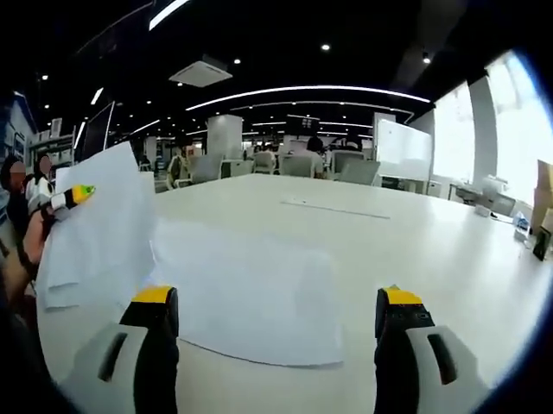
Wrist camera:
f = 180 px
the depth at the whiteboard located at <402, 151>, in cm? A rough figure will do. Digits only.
156
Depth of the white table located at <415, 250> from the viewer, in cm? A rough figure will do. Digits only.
24
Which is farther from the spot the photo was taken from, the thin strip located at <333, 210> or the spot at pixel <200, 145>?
spot at pixel <200, 145>
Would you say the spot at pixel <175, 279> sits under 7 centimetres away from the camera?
Nope
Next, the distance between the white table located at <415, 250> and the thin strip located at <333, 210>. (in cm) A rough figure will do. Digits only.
24
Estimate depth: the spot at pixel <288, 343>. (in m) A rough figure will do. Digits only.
0.11
